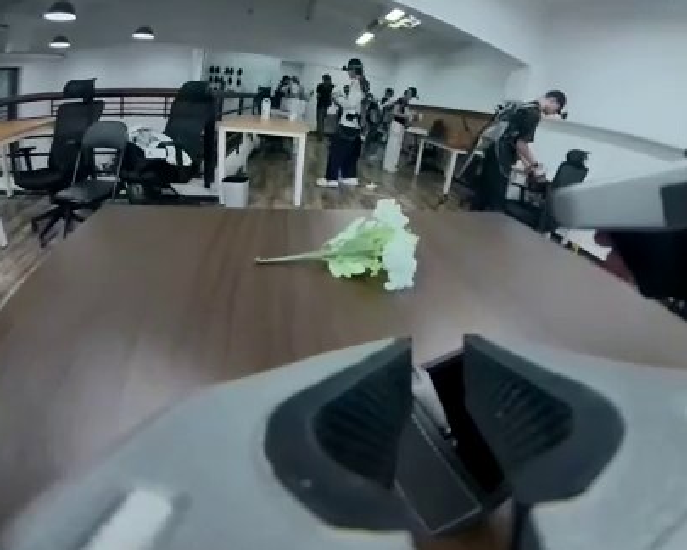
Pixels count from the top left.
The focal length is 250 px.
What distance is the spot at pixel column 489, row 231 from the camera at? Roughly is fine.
about 0.64 m
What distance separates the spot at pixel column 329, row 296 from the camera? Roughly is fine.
about 0.40 m
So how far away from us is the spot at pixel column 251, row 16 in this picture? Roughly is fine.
about 3.42 m
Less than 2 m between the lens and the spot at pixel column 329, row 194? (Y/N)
N
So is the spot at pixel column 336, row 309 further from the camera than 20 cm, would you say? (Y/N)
Y
